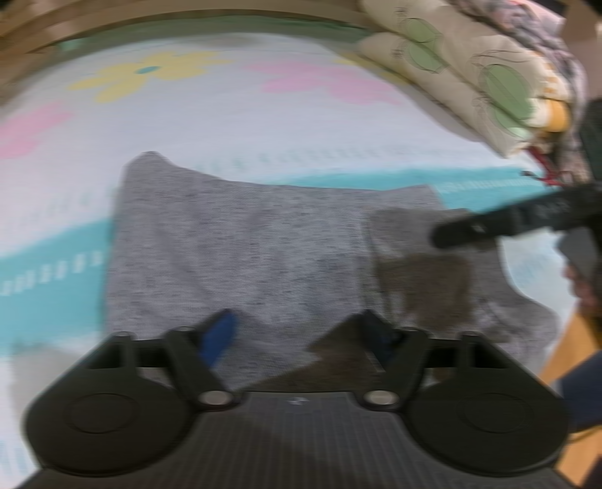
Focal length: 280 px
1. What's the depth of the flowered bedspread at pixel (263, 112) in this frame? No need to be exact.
That's 34 cm.
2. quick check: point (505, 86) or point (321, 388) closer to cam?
It's point (321, 388).
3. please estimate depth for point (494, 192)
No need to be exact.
Point (494, 192) sits about 36 cm away.
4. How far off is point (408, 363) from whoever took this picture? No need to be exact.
Looks like 8 cm.
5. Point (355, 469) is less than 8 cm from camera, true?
Yes
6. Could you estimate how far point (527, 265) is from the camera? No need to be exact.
Maybe 29 cm.
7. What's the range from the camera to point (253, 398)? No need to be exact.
About 6 cm.
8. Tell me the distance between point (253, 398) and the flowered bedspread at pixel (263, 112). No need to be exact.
Around 36 cm.
